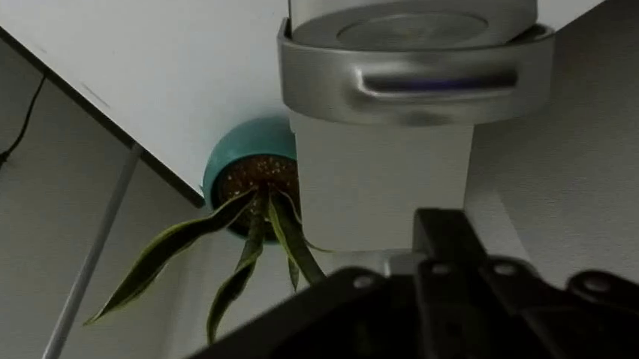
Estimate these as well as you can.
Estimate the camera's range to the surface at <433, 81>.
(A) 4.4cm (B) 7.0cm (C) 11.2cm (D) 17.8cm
(D)
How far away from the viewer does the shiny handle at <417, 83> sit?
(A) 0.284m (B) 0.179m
(B)
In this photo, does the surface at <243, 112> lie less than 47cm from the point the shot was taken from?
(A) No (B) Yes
(A)
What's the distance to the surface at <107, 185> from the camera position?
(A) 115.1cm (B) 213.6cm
(A)
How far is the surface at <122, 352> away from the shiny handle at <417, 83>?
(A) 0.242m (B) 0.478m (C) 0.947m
(C)
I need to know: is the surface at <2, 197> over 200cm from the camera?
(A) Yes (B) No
(B)
